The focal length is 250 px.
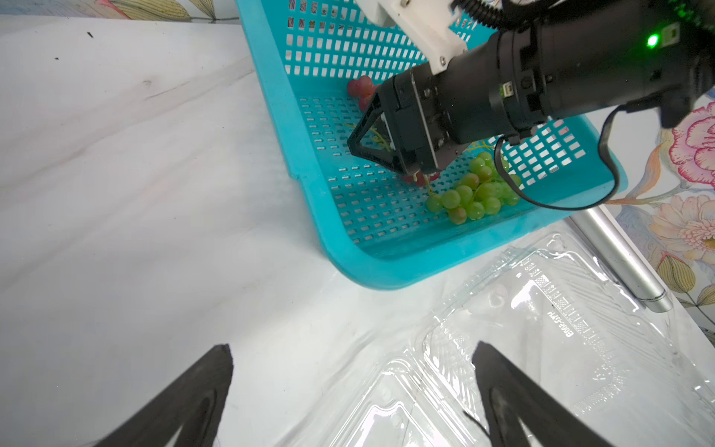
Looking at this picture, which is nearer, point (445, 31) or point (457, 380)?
point (445, 31)

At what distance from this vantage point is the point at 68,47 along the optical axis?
20.7cm

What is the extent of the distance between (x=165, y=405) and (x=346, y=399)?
145 millimetres

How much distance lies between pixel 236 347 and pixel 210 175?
128 mm

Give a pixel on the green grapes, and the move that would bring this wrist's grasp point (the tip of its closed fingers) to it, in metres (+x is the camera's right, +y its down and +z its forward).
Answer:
(468,193), offset (0.119, -0.075, 0.166)

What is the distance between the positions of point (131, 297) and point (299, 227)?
0.390 feet

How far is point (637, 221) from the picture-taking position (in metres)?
0.465

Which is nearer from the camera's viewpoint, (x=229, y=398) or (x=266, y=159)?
(x=229, y=398)

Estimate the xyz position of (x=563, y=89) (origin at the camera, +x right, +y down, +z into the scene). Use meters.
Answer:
(0.097, -0.056, 0.116)

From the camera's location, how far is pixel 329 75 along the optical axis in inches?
11.25

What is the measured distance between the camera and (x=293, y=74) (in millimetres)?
267

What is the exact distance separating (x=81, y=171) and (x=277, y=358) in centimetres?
18.6

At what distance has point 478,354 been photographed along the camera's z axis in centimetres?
9.4

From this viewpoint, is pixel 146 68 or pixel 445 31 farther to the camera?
pixel 146 68

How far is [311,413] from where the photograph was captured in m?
0.170

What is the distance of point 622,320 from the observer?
0.336 m

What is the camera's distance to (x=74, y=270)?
0.155 meters

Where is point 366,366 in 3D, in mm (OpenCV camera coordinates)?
(9, 108, 194)
